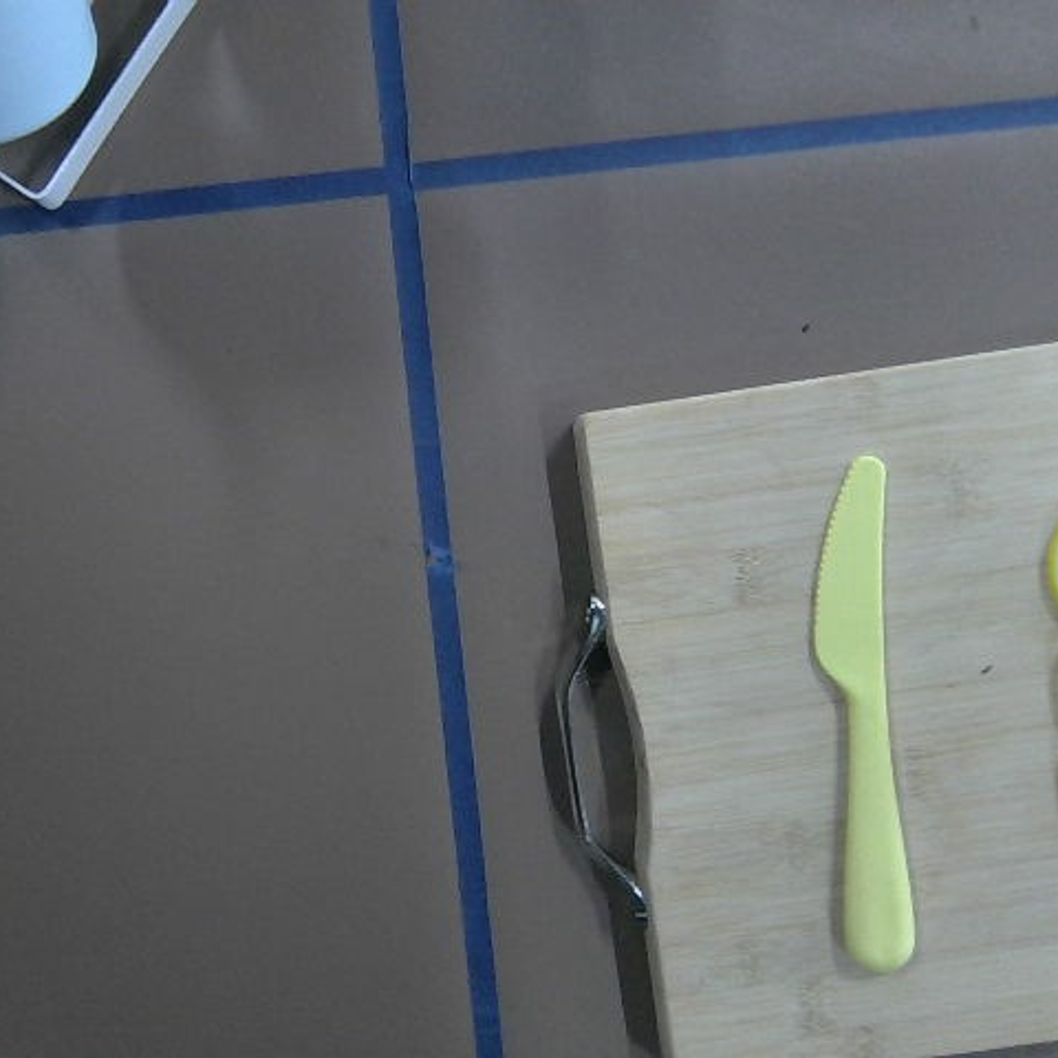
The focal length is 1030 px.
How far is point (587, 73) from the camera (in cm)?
36.2
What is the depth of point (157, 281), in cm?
36.5
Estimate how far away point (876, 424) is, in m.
0.350
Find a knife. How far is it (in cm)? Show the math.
Pixel: (849, 640)
Endpoints: (844, 475), (876, 970)
Size in the image = √((876 − 844)² + (970 − 475)²) = 496 px
Real size ≈ 17.2 cm
Depth = focal length × real size / size in the image = 1030 × 17.2 / 496 = 35.7 cm
